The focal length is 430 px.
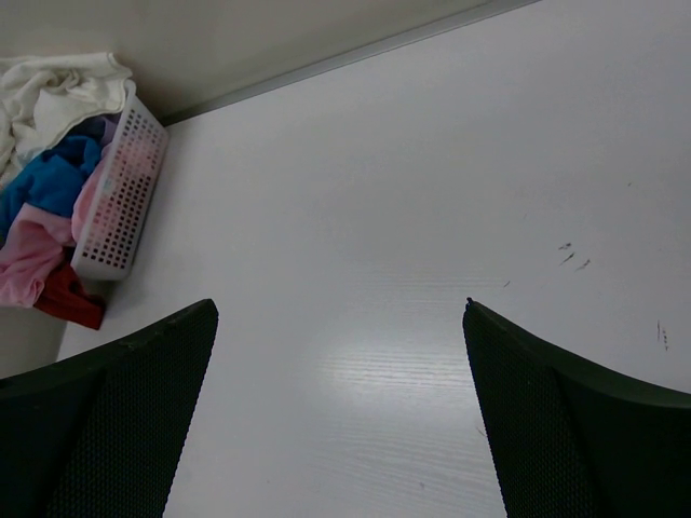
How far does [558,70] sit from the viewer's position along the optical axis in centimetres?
42.7

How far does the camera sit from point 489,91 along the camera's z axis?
460 millimetres

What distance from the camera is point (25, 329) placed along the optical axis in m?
0.740

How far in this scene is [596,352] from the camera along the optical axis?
33.7cm

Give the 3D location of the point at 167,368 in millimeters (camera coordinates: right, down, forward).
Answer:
(-50, 30, 112)

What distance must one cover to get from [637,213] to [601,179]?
0.043 m

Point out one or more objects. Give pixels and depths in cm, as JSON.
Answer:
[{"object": "basket", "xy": [121, 194], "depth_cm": 65.9}]

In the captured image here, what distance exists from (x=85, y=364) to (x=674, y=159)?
16.90 inches

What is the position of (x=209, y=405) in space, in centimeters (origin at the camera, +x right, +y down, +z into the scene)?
(-18.0, 18.5, 52.2)

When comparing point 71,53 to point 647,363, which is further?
point 71,53

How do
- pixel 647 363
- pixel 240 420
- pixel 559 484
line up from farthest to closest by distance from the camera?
pixel 240 420
pixel 647 363
pixel 559 484

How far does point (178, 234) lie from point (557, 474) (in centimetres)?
66.2

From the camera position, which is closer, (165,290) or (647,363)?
(647,363)

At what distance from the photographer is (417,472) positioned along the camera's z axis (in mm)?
378

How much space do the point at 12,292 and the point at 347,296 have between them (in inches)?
19.47

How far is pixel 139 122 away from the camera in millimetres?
681

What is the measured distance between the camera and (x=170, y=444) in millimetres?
114

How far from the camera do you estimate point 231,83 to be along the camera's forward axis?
2.295ft
